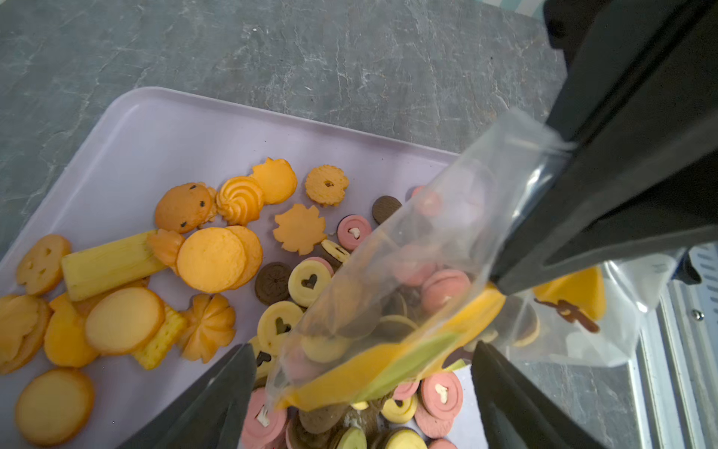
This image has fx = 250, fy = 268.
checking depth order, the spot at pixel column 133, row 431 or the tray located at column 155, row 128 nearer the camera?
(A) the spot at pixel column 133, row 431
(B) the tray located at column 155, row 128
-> (A)
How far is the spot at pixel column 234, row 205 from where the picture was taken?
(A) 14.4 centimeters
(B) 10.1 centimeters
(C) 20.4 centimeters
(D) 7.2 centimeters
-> (C)
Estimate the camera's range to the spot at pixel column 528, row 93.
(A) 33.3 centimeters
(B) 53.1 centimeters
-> (A)
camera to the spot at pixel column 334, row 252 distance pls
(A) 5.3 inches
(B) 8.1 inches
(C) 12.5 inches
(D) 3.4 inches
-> (B)
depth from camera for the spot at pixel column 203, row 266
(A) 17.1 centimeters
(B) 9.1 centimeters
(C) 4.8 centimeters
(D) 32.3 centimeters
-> (A)
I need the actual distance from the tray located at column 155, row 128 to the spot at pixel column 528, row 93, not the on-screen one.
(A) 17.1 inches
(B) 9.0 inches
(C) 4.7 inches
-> (A)
